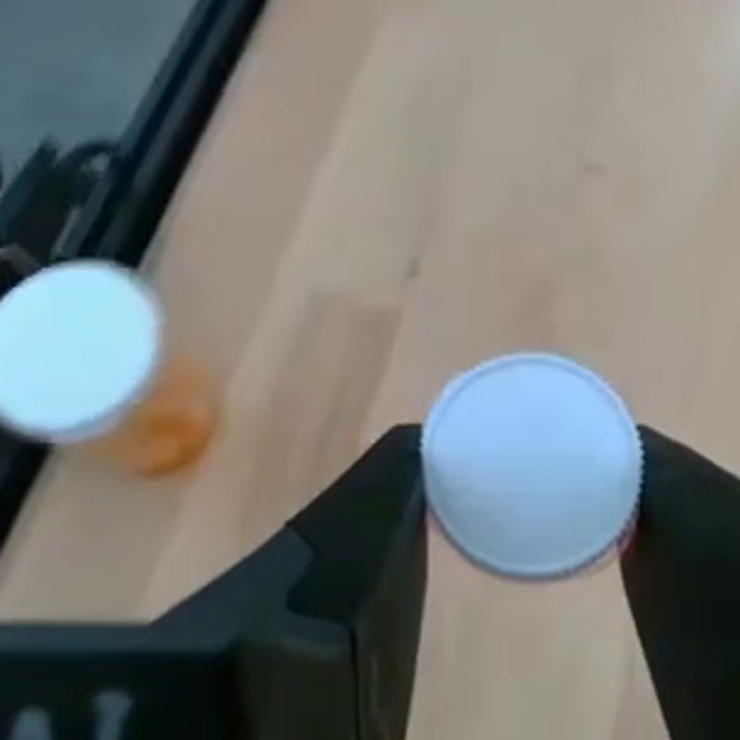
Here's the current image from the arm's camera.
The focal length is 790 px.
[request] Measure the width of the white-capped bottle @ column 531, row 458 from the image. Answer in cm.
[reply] To grasp the white-capped bottle @ column 531, row 458, the gripper must open about 2.5 centimetres.
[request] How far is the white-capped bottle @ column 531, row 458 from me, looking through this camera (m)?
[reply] From the lens, the white-capped bottle @ column 531, row 458 is about 0.092 metres away.
